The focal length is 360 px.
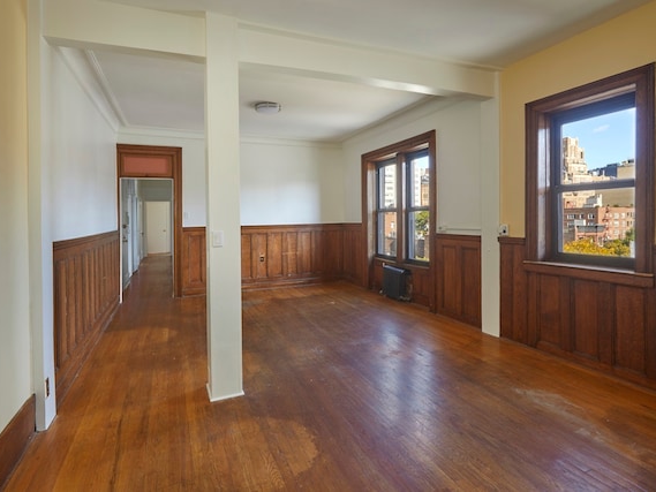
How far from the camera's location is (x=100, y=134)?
168 inches

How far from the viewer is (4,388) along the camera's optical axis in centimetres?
173

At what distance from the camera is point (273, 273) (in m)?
6.59

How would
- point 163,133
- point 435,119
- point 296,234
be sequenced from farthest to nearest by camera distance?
1. point 296,234
2. point 163,133
3. point 435,119

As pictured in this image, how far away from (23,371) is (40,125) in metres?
1.43

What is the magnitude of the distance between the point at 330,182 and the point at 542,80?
4172mm

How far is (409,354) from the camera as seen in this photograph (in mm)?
3358

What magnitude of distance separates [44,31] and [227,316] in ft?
6.90

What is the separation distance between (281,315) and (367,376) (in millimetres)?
2017

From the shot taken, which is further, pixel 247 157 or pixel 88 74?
pixel 247 157

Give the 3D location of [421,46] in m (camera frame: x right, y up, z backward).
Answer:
(0.79, 1.69, -3.12)

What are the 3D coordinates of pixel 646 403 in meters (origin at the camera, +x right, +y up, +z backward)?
(2.08, -1.04, -2.47)

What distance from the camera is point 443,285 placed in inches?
182

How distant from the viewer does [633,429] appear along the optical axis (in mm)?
2167

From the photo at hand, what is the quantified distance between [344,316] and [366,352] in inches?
48.9

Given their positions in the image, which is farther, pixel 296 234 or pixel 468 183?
pixel 296 234

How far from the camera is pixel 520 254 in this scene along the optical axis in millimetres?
3574

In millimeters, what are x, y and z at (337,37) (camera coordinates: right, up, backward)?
(69, 1648, -2880)

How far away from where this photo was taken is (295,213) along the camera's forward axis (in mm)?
6833

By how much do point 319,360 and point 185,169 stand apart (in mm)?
4207

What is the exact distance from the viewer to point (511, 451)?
1960mm

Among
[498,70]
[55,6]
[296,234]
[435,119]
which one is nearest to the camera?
[55,6]

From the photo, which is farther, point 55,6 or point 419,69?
point 419,69
